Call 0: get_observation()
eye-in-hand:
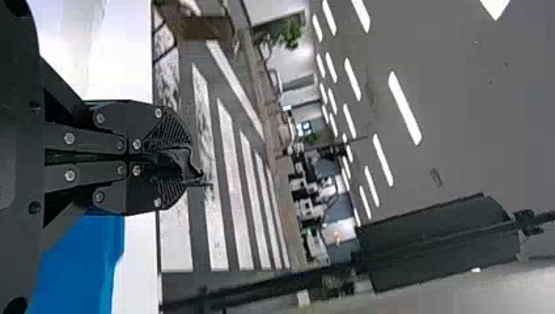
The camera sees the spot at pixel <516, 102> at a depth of 2.23 meters.
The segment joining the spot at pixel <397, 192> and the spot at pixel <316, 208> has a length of 3.50 meters.
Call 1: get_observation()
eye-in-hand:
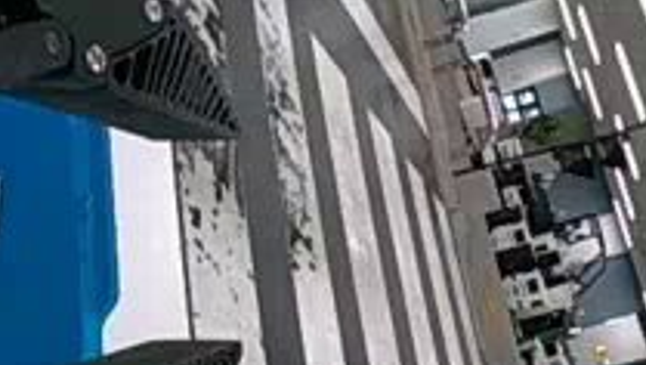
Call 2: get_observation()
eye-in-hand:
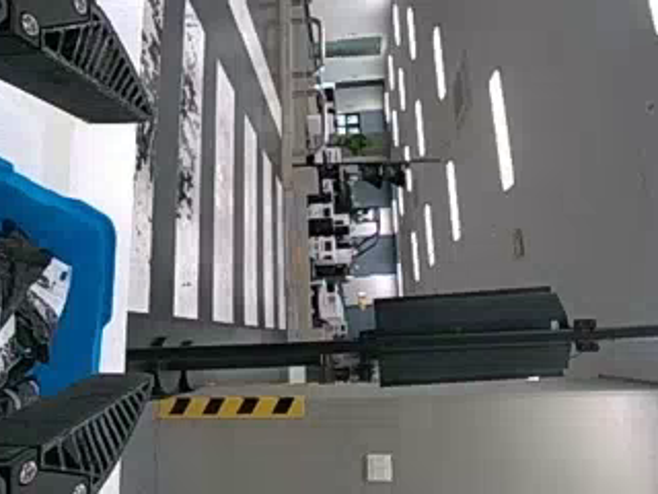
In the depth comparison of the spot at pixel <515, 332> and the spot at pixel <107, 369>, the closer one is the spot at pixel <107, 369>.
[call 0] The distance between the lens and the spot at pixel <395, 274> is 1.39 meters.
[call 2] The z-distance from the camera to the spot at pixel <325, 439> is 2.30 meters.
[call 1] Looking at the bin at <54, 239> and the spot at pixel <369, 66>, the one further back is the spot at pixel <369, 66>.
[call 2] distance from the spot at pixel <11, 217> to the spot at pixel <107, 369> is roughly 0.27 meters
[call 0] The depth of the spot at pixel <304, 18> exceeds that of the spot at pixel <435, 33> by 4.70 meters.
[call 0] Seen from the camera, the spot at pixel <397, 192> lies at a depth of 6.17 meters.
